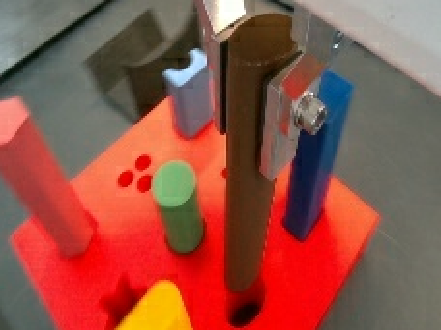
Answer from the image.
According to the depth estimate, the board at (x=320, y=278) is 9.3 in from the camera.
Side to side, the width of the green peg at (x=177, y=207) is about 1.2 in.
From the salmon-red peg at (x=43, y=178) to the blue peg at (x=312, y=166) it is 7.0 in.
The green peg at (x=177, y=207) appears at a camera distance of 8.3 in.
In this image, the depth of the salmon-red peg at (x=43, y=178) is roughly 7.9 in.
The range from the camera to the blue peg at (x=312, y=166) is 7.8 in.
